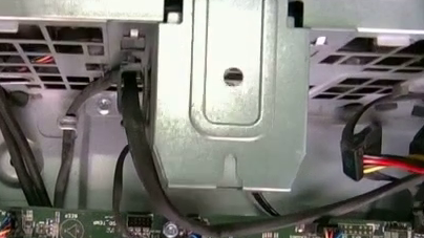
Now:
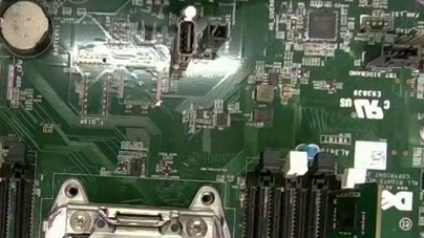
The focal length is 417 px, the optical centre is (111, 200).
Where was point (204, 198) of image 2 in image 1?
out of view
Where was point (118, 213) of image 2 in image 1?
out of view
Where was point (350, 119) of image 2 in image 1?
out of view
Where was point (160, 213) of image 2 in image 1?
out of view
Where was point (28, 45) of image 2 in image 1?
out of view
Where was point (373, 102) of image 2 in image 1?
out of view
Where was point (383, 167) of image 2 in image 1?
out of view
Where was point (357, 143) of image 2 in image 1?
out of view
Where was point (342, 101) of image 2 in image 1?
out of view
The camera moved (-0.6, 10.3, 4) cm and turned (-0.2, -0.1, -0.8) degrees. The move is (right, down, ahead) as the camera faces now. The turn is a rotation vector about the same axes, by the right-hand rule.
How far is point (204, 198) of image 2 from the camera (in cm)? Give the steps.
Same point in image 1: out of view, so can't triangulate
Depth ≈ 17.2 cm
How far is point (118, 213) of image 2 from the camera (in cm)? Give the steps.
Same point in image 1: out of view, so can't triangulate
Depth ≈ 16.6 cm
